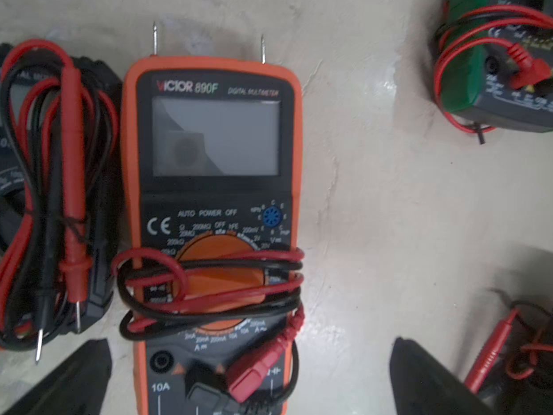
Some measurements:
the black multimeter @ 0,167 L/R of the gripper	left
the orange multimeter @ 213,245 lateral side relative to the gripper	left
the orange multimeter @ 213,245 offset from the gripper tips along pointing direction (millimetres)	43
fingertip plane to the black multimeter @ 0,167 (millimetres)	55
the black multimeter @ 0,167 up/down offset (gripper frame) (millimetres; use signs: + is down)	-38
